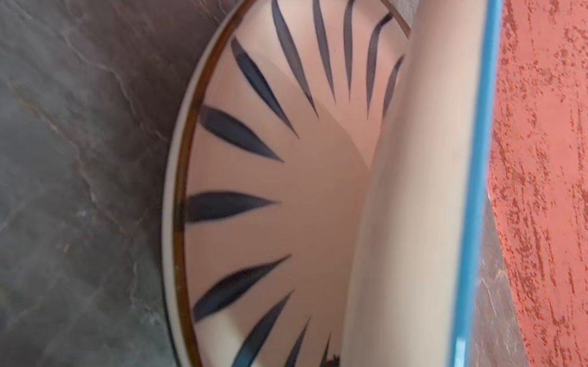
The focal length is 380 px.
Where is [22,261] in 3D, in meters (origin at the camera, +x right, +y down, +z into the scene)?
(-0.069, 0.018, 0.116)

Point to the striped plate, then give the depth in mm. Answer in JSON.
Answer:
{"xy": [275, 178], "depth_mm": 142}

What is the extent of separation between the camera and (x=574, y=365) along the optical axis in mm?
459

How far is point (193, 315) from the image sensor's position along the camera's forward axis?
0.112m

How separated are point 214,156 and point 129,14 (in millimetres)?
57

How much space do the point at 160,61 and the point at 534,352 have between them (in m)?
0.584

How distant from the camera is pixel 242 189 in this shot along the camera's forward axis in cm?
12.9

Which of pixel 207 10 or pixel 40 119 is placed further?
pixel 207 10

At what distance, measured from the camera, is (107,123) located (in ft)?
0.428

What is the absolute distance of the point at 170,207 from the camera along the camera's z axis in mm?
105

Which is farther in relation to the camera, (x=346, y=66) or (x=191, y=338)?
(x=346, y=66)

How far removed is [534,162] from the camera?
37.6 cm

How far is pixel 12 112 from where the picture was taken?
0.378 ft

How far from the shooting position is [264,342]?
0.134m

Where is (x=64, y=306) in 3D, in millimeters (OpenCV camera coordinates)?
(-62, 31, 121)

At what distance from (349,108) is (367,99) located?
0.017 m

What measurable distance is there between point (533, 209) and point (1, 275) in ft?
1.488
